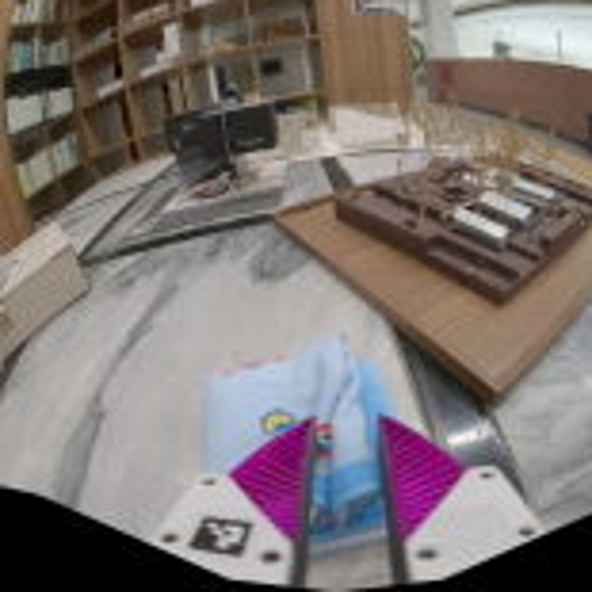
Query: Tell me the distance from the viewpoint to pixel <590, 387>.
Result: 189 millimetres
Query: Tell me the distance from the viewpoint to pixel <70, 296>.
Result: 462 millimetres
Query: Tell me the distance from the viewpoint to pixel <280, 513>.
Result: 82 millimetres
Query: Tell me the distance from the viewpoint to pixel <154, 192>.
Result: 920 millimetres
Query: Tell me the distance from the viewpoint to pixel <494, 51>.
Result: 3913 millimetres
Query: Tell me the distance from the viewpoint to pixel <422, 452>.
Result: 110 millimetres
